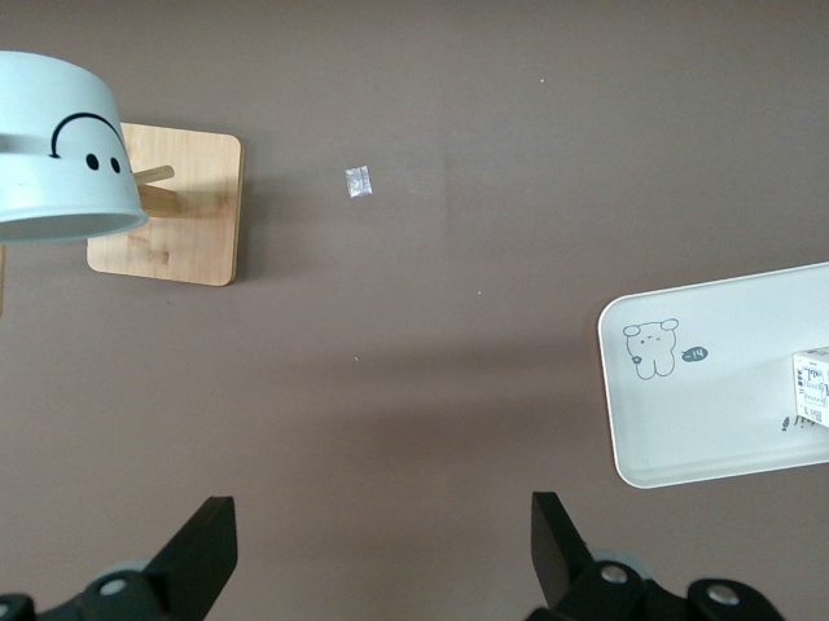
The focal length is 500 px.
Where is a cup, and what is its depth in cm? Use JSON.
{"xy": [58, 149], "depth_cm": 26.3}
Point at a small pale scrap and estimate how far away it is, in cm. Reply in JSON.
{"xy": [359, 184], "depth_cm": 53.0}
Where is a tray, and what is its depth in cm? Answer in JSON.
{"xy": [700, 401], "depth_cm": 54.5}
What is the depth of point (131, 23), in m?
0.517
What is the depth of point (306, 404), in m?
0.561
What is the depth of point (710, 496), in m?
0.559
